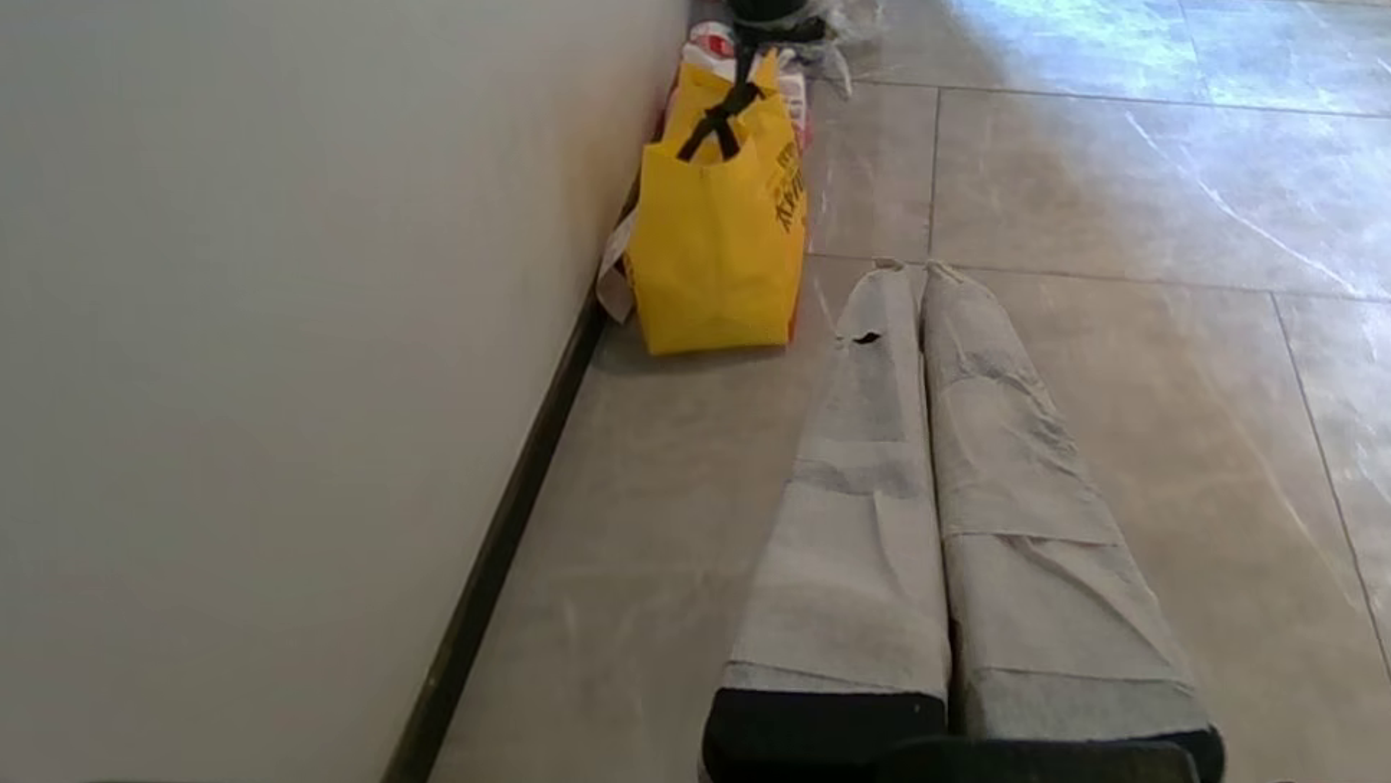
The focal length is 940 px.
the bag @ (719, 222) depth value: 87.8 centimeters
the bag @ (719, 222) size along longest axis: 29.7 centimeters
